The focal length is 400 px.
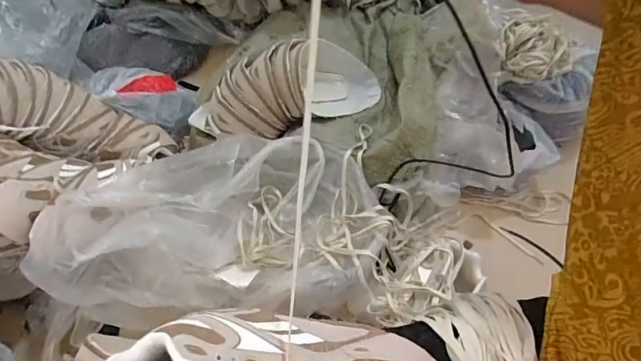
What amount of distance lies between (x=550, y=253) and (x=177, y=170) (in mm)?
733

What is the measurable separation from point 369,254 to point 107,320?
43.3cm

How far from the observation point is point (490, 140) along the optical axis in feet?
2.615

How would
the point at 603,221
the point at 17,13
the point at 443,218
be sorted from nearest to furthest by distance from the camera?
the point at 603,221 → the point at 443,218 → the point at 17,13

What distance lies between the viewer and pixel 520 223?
840 millimetres

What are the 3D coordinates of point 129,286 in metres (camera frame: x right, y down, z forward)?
(-0.279, 0.155, 0.588)

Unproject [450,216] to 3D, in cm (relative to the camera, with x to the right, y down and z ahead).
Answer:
(27.1, 7.5, 83.6)

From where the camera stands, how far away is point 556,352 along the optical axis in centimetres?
31.8

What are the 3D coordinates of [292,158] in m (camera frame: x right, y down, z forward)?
(-0.055, -0.043, 0.782)

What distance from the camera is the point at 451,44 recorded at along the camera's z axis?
0.948 metres

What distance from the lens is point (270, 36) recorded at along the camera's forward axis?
3.157 ft

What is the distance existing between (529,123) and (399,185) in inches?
12.44

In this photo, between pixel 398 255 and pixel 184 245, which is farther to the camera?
pixel 398 255

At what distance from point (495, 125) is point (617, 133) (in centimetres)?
55.5

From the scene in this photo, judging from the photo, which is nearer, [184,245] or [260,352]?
[260,352]

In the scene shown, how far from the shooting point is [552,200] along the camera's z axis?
2.832ft

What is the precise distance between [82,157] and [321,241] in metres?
0.478

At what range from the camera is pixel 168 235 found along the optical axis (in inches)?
22.51

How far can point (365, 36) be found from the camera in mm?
990

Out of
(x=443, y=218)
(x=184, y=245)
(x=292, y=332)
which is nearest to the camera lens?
(x=292, y=332)

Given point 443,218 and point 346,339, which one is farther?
point 443,218

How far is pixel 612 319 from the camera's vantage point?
10.91 inches

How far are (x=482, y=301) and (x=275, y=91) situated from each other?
0.555 metres
